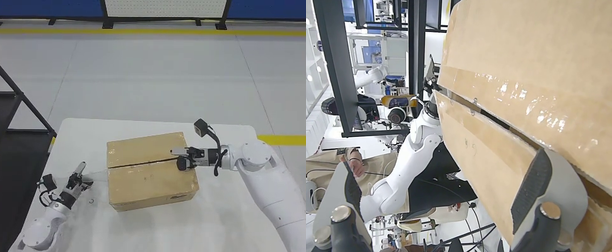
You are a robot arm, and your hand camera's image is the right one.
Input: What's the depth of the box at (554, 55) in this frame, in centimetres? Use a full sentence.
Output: The box at (554, 55) has a depth from the camera of 10.2 centimetres.
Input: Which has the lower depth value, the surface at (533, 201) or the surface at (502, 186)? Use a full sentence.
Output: When the surface at (533, 201) and the surface at (502, 186) are compared by distance to the camera, the closer is the surface at (533, 201).
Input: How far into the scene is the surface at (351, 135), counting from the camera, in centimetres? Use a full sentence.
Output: The estimated depth of the surface at (351, 135) from the camera is 77.2 centimetres.
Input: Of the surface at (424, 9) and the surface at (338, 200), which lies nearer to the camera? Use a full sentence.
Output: Between the surface at (338, 200) and the surface at (424, 9), the nearer to the camera turns out to be the surface at (338, 200).
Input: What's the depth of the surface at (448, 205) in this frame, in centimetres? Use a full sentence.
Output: Relative to the camera, the surface at (448, 205) sits at a depth of 99.4 centimetres.
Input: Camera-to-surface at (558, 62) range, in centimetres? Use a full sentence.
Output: The distance from the camera to the surface at (558, 62) is 9.9 centimetres.
